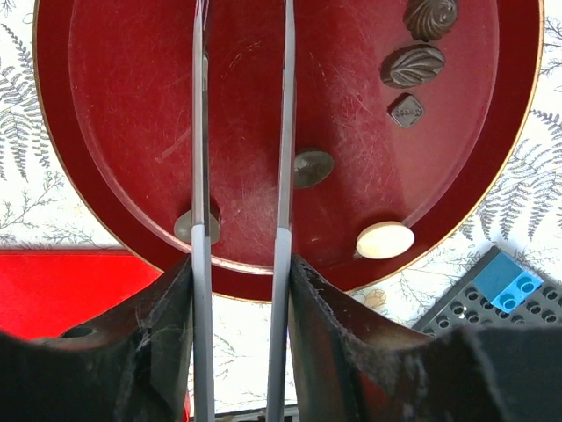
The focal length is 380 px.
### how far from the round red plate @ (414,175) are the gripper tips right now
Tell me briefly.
17.6 centimeters away.

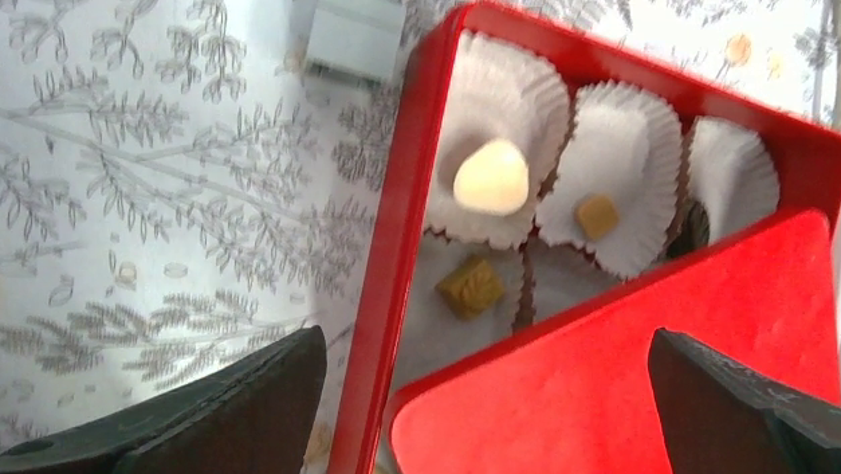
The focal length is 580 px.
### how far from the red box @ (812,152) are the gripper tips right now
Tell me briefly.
21.8 centimeters away.

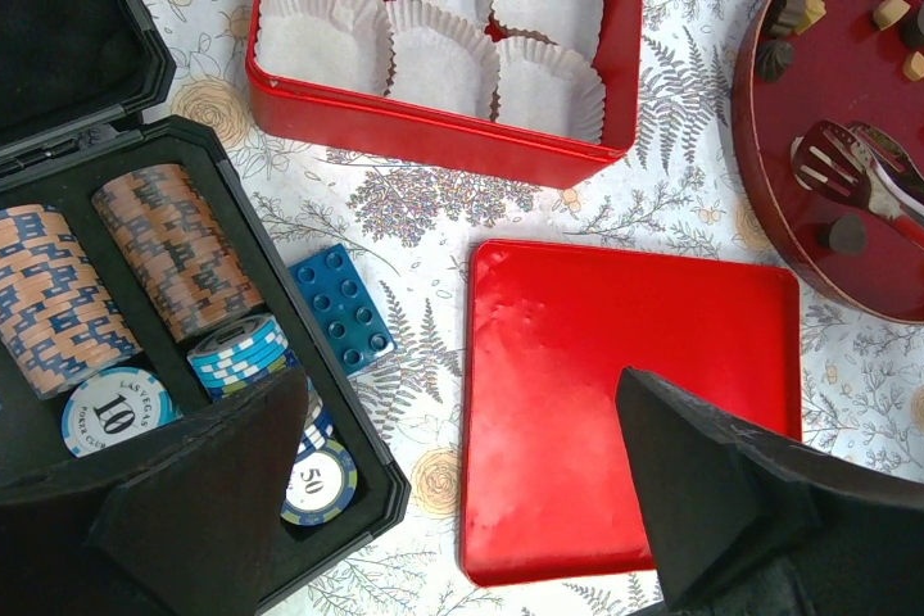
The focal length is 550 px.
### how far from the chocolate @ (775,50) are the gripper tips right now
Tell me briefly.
38.7 centimeters away.

